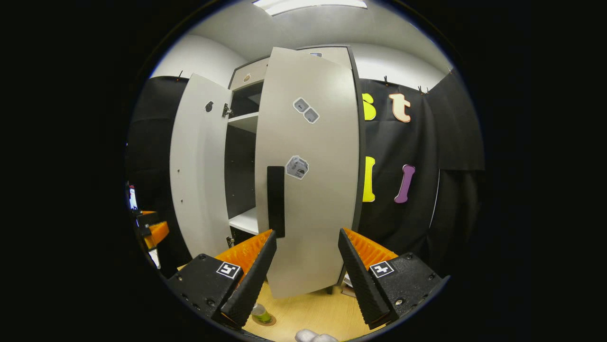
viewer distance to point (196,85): 13.0 inches
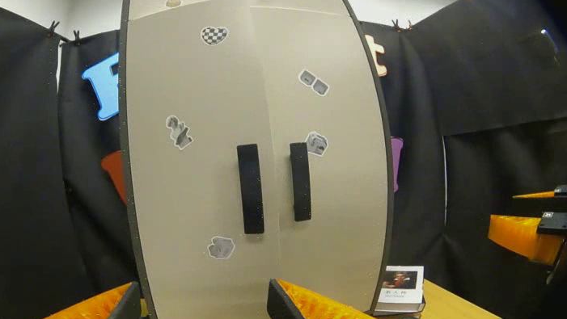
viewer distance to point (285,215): 17.3 inches
